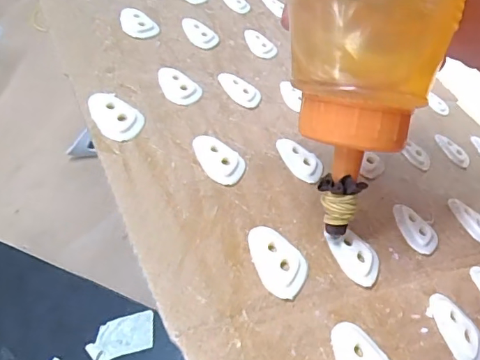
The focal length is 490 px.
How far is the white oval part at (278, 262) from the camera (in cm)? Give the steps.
Opposite edges: (247, 235), (303, 285)
Real size ~ 2.3 cm
Size in pixels = sqrt((303 - 247)**2 + (285 - 235)**2) = 75 px
Distance from the camera = focal length * real size / size in pixels = 490 * 2.3 / 75 = 15.0 cm
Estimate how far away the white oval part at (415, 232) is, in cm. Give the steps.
Opposite edges: (392, 208), (434, 250)
Real size ~ 2.4 cm
Size in pixels = sqrt((434 - 392)**2 + (250 - 208)**2) = 59 px
Distance from the camera = focal length * real size / size in pixels = 490 * 2.4 / 59 = 19.9 cm
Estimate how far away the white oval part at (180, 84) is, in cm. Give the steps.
Opposite edges: (158, 70), (197, 100)
Real size ~ 2.1 cm
Size in pixels = sqrt((197 - 158)**2 + (100 - 70)**2) = 49 px
Distance from the camera = focal length * real size / size in pixels = 490 * 2.1 / 49 = 21.0 cm
